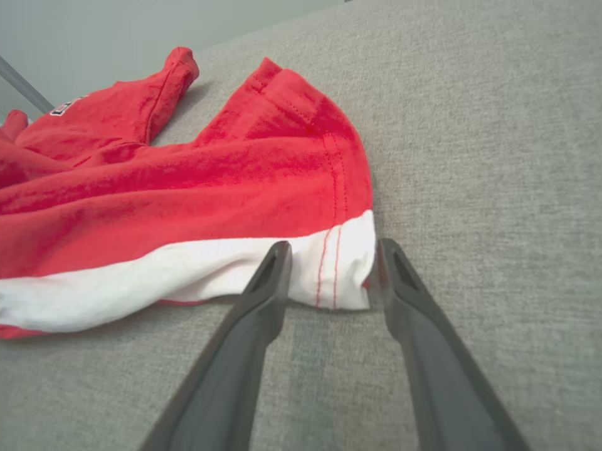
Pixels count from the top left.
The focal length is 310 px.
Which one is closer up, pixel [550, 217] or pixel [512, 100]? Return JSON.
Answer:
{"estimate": "pixel [550, 217]"}
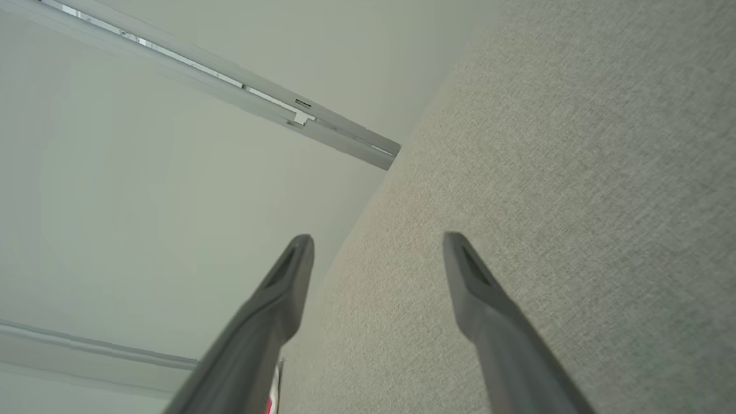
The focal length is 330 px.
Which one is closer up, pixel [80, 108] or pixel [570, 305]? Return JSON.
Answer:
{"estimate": "pixel [570, 305]"}
